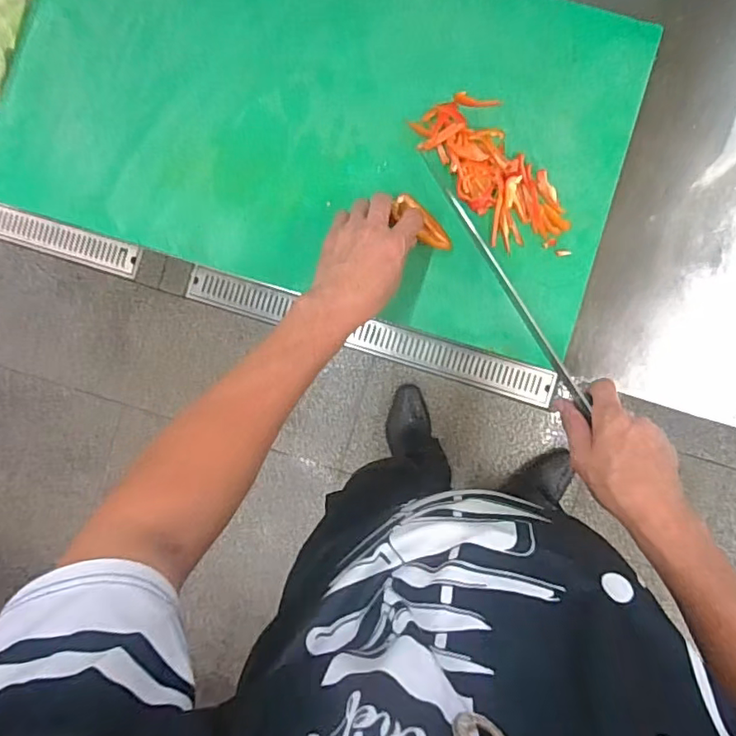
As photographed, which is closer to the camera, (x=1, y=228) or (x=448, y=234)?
(x=448, y=234)

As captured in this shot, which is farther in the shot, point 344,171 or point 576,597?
point 344,171

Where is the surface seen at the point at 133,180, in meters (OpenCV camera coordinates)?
(-0.263, -0.213, 0.618)

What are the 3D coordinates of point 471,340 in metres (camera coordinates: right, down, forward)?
(0.116, -0.032, 0.593)

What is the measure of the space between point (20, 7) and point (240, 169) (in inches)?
12.36

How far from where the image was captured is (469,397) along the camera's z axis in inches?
52.91

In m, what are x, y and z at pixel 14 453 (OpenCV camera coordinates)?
(-0.901, 0.213, 1.476)

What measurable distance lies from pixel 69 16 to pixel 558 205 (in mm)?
591

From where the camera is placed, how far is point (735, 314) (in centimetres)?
58.6

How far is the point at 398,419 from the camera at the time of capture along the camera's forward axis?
134.4 cm

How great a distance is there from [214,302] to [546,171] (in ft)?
3.338

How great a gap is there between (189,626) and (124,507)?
1.226 m

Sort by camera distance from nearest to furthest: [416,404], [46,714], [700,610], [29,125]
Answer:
[46,714] < [700,610] < [29,125] < [416,404]

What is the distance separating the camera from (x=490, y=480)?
133.7 centimetres

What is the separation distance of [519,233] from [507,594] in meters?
0.380

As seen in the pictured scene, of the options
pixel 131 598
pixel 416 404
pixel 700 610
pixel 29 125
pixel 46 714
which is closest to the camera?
pixel 46 714

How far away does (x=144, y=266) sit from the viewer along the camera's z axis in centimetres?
141.0

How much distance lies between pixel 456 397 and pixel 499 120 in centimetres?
85.4

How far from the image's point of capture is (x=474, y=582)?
33.1 cm

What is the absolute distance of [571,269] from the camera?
570 mm

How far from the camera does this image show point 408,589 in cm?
33.3

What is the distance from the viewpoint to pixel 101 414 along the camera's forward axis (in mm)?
1464

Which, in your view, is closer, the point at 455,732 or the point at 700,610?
the point at 455,732
